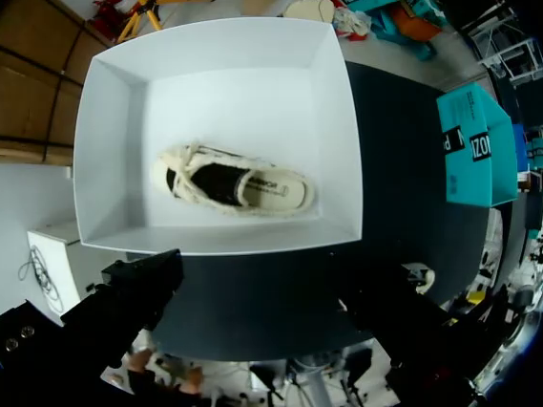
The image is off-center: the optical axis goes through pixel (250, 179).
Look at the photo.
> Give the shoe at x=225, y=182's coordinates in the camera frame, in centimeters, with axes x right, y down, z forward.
(-4.4, -0.5, 27.9)
